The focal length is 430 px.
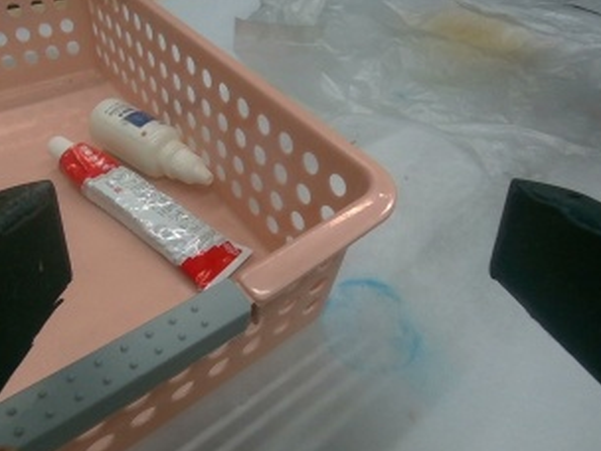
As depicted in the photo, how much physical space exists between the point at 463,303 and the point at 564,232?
0.497 feet

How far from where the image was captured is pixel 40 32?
0.916 ft

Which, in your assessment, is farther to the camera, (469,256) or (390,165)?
(390,165)

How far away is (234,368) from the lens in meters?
0.170

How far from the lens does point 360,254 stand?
0.754 feet

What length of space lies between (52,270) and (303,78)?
0.303 metres

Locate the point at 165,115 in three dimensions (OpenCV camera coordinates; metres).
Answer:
(-0.082, -0.066, 0.252)

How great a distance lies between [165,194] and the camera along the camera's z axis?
9.34 inches

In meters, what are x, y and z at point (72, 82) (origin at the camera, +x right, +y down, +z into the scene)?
(-0.169, -0.106, 0.301)

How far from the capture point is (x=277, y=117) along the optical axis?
0.560 ft

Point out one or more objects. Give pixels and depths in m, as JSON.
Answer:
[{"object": "small white bottle", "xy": [141, 151], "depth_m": 0.228}, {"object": "red-and-silver tube", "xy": [147, 214], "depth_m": 0.210}]

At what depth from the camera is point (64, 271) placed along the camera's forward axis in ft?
0.248

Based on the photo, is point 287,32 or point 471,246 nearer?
point 471,246

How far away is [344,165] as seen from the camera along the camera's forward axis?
153mm

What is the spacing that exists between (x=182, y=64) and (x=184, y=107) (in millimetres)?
24

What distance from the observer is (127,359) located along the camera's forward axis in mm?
91

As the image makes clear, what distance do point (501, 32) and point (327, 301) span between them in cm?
35.9

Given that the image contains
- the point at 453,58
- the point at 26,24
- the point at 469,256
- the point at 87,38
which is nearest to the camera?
the point at 469,256
